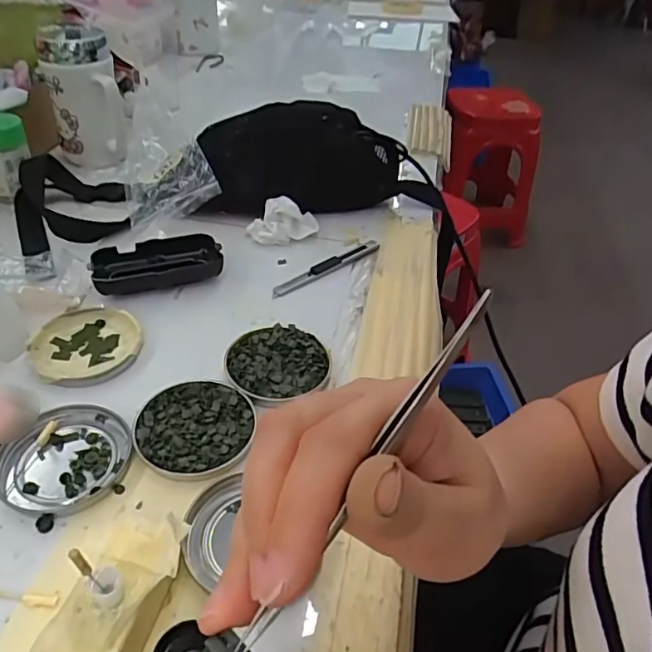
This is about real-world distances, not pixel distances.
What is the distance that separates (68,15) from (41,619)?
691 millimetres

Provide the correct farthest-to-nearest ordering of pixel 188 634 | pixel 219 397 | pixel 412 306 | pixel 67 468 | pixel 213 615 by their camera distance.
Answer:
pixel 412 306 > pixel 219 397 > pixel 67 468 > pixel 188 634 > pixel 213 615

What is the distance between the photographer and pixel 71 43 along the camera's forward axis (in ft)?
1.96

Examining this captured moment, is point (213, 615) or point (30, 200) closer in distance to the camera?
point (213, 615)

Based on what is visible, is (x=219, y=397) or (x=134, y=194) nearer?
(x=219, y=397)

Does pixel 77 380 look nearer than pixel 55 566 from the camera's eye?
No

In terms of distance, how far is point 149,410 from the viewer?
0.36 metres

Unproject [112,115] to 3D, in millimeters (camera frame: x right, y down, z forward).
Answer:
(-245, -240, 616)

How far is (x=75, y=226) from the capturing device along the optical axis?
1.678 ft

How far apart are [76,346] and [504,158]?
1953 mm

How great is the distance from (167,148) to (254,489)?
1.702ft

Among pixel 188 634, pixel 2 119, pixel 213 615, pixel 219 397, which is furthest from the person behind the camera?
pixel 2 119

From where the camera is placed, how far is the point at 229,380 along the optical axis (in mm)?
385

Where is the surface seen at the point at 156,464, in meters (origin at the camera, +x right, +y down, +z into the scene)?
(-0.105, 0.086, 0.327)

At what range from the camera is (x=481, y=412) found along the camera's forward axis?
1.22m

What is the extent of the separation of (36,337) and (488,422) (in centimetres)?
102.7

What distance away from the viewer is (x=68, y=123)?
2.031 feet

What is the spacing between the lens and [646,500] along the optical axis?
0.23 metres

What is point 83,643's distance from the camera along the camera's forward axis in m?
0.23

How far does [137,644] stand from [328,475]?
0.19 m

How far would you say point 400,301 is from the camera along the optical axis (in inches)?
19.07

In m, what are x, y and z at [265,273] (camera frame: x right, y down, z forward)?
(-0.058, -0.050, 0.512)

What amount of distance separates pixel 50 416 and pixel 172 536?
0.486ft
